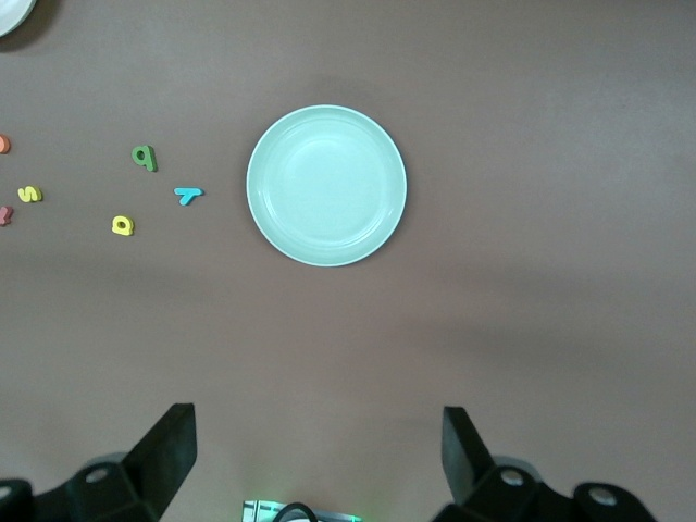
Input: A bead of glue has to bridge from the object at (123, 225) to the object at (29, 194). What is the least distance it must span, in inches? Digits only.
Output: 3.8
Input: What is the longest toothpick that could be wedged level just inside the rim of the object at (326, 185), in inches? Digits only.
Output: 7.4
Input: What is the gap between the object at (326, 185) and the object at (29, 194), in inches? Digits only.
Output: 11.2
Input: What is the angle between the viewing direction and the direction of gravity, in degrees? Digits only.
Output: 14
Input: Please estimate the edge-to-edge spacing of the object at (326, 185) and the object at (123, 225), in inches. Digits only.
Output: 6.6
